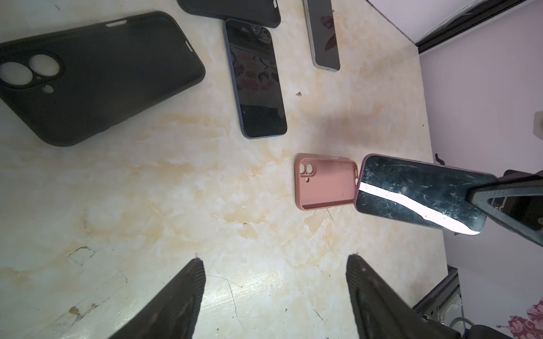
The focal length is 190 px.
How far forward of the tool tip is the black case at <129, 64>, along the tool axis?
[A] 276 mm
[B] 541 mm
[C] 141 mm
Answer: [C]
Please report the left/right offset of the dark phone at <438, 186> from the gripper.
[A] right 195 mm
[B] left 195 mm
Answer: [A]
Estimate the straight-line distance from the gripper tips to the pink phone case at <325, 175>.
[A] 886 mm
[B] 576 mm
[C] 244 mm
[D] 375 mm
Answer: [C]
The dark phone at <438, 186> — how far ahead of the fingertips along the approach axis?
[A] 540 mm
[B] 258 mm
[C] 1133 mm
[D] 123 mm
Answer: [D]
